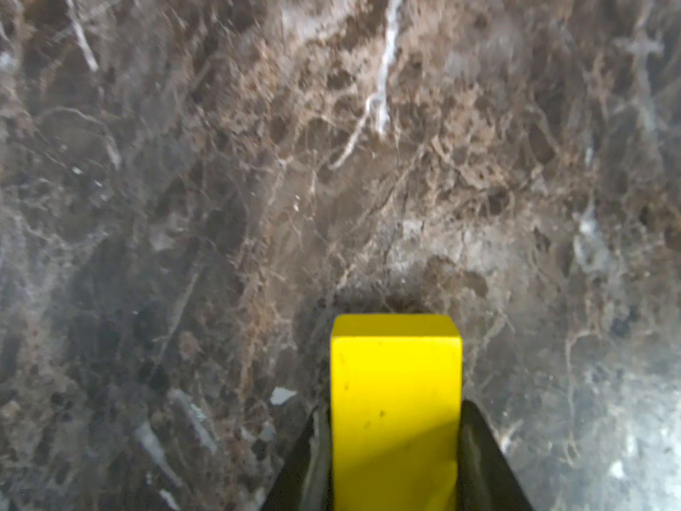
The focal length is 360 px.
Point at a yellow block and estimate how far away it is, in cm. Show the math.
Pixel: (393, 354)
Endpoints: (333, 431), (457, 431)
Size in pixels = 457 - 333 = 124 px
True size ≈ 2.8 cm
Distance = focal length * true size / size in pixels = 360 * 2.8 / 124 = 8.1 cm
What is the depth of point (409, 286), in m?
0.11
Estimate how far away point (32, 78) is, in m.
0.15
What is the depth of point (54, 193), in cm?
13.9
